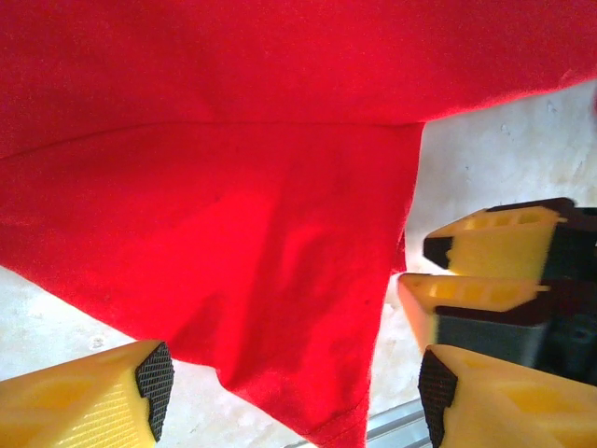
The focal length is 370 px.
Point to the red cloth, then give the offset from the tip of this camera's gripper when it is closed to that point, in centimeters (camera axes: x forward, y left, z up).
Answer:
[234,234], offset (7.0, 2.6, 3.1)

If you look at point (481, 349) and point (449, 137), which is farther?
point (449, 137)

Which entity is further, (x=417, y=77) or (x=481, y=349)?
(x=417, y=77)

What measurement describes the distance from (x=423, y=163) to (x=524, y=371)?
0.513 feet

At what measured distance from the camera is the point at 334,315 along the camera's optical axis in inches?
7.11

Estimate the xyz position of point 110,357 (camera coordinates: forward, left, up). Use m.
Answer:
(0.080, 0.040, -0.029)

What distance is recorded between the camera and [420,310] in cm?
15.1

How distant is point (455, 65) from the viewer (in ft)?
0.655

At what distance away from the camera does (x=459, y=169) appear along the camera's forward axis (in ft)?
0.751

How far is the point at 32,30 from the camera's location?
0.117m

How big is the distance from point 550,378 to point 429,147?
0.162 meters

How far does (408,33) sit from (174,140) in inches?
4.93

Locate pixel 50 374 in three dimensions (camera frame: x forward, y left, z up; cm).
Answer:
(7.3, 4.8, -3.0)

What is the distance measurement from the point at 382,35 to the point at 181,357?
176mm

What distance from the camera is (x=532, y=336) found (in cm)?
11.9

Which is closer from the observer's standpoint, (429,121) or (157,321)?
(157,321)

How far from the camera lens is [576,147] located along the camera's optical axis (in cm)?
28.9

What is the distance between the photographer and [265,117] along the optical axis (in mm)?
159
